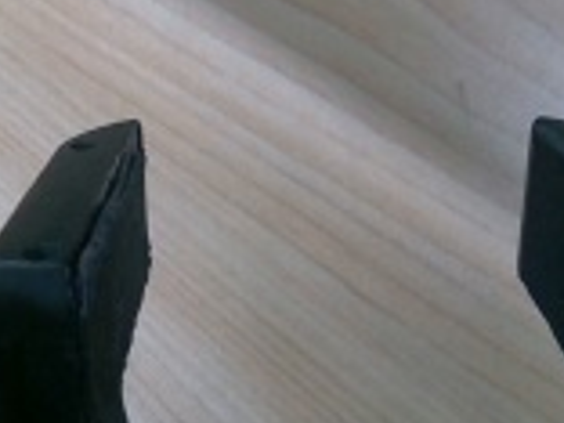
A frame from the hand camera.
Question: What's the depth of pixel (x=301, y=291) in this frame? [cm] Leave out the unit.
Answer: 16.2

Question: What's the z-distance of pixel (x=511, y=92) from the camera? [cm] Leave out the unit.
Answer: 16.6

Question: What depth does the camera see pixel (x=272, y=63) at? [cm] Leave out the unit.
Answer: 16.8

Question: What's the distance between pixel (x=301, y=291) and pixel (x=500, y=19)? [cm] Leave out the unit.
Answer: 7.2

Question: Depth of pixel (x=500, y=19) from the viewer? [cm] Leave out the unit.
Answer: 16.8

Question: Pixel (x=312, y=121) and pixel (x=186, y=215): distance? [cm] Leave out the unit.
Answer: 3.3

